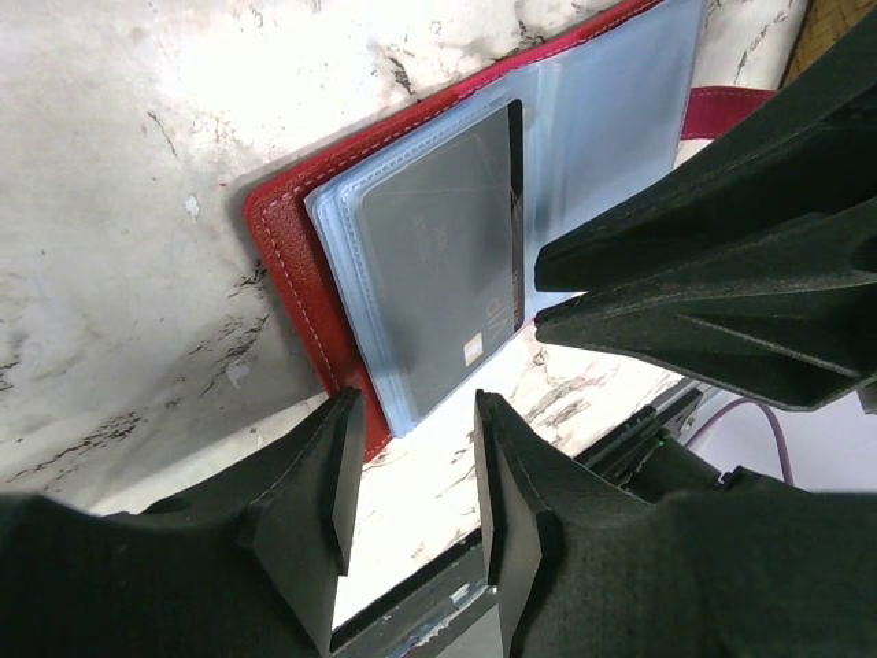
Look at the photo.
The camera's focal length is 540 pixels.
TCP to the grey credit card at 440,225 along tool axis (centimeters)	3
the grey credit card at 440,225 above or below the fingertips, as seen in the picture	above
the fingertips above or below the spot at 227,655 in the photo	above
